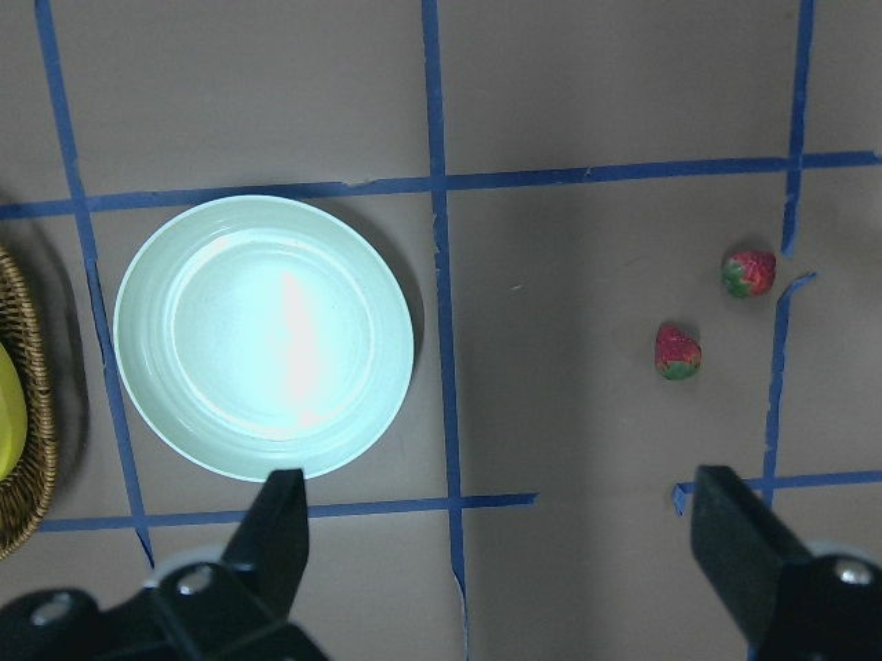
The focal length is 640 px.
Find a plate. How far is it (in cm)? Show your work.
Location: (265, 331)
Edges: (115, 338), (412, 338)
Apparent span = 412 - 115 = 297 px
Actual span: about 19.8 cm
Distance from the camera = focal length * actual span / apparent span = 640 * 19.8 / 297 = 42.7 cm
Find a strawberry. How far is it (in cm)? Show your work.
Location: (678, 351)
Edges: (678, 328), (678, 379)
Apparent span = 379 - 328 = 51 px
Actual span: about 3.6 cm
Distance from the camera = focal length * actual span / apparent span = 640 * 3.6 / 51 = 45.2 cm
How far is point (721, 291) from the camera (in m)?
0.453
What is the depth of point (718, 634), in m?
0.525
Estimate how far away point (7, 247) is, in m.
0.430
